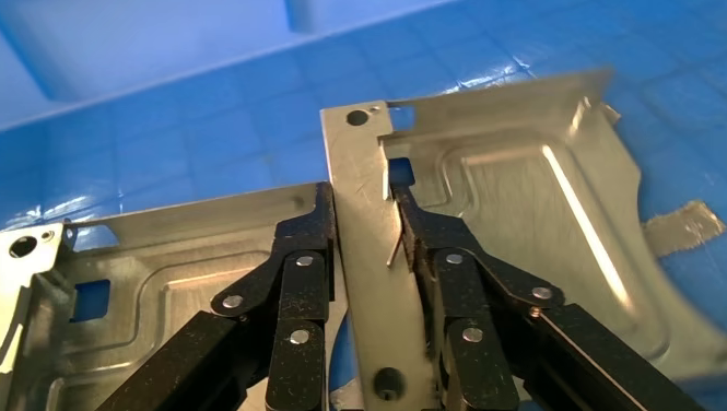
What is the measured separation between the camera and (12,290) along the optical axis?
0.158 m

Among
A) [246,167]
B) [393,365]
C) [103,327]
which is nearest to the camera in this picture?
[393,365]

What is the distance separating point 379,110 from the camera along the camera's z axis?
0.184 meters

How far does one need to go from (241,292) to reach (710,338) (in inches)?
7.29

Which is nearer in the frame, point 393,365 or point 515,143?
point 393,365

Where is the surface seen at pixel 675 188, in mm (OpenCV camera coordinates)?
(146, -9, 240)

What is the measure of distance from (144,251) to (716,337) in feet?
0.769

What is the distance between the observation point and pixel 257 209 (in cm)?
20.5

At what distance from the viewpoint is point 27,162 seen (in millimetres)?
270

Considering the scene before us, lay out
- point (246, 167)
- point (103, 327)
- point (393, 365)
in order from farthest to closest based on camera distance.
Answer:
point (246, 167) > point (103, 327) > point (393, 365)

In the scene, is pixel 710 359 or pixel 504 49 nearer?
pixel 710 359

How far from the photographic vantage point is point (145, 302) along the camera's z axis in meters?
0.195

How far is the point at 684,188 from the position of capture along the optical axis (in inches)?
9.46

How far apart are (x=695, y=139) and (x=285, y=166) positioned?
0.211 meters

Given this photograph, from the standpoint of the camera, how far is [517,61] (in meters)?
0.300

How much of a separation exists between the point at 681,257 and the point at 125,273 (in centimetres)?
24.2

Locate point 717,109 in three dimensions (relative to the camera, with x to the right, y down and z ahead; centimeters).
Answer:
(18.5, -5.1, 26.8)

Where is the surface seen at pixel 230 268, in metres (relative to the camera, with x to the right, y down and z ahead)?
(-0.060, 0.028, 0.205)

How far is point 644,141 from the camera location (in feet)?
0.847

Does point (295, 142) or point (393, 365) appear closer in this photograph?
point (393, 365)

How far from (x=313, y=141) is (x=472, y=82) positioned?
0.106m

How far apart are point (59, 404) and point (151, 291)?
0.050 m

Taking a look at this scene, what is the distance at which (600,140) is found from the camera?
242 mm
